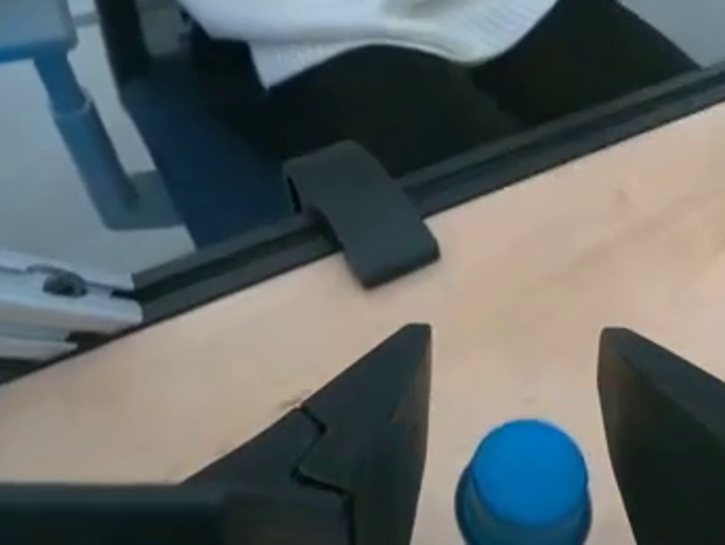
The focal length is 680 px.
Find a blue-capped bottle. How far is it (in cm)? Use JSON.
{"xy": [524, 489], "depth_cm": 9.2}
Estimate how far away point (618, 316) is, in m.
0.19
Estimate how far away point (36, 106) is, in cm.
140.8
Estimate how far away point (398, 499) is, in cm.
8.0
